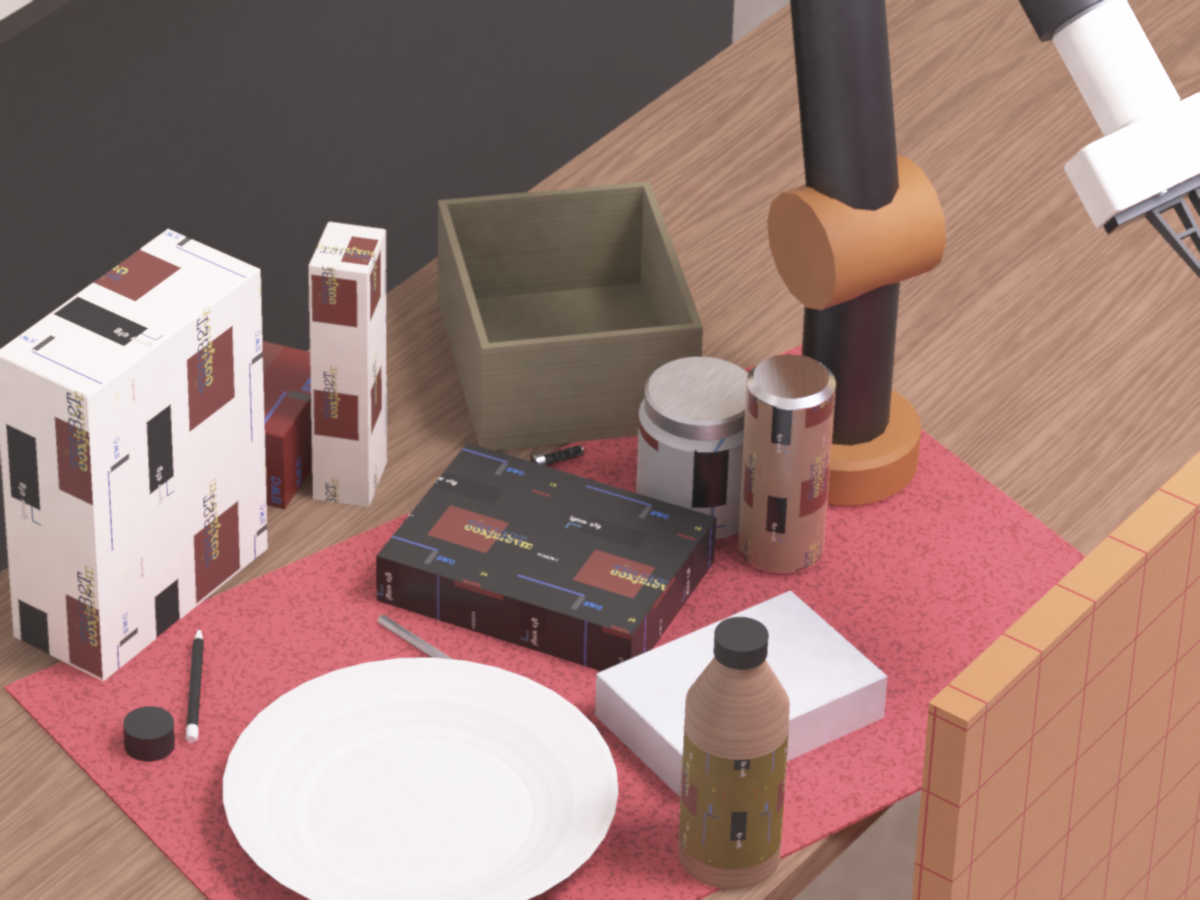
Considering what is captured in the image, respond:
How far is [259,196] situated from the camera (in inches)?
128.74

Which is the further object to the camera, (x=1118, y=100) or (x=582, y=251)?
(x=582, y=251)

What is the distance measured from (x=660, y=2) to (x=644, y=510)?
0.94 meters

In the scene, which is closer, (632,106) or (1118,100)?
(1118,100)

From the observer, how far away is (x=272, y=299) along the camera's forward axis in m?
3.34

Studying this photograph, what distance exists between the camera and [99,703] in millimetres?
2680

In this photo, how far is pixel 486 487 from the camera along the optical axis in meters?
2.79

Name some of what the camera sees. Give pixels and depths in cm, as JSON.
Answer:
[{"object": "jar", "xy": [694, 438], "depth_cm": 276.1}, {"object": "box", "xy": [133, 452], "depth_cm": 263.0}]

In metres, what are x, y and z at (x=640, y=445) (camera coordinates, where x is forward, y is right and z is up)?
(2.795, 0.025, 0.003)

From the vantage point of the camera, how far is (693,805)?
254.3 cm

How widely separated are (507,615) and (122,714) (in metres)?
0.24

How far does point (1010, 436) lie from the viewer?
291.2 cm

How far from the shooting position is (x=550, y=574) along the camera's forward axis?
8.949 feet

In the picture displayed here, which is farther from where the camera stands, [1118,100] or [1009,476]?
[1009,476]

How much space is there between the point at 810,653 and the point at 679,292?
0.32 meters

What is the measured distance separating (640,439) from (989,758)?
81.8 centimetres

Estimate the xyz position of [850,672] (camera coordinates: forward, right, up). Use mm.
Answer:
(2667, 146, -130)

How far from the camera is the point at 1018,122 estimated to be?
3.20 m
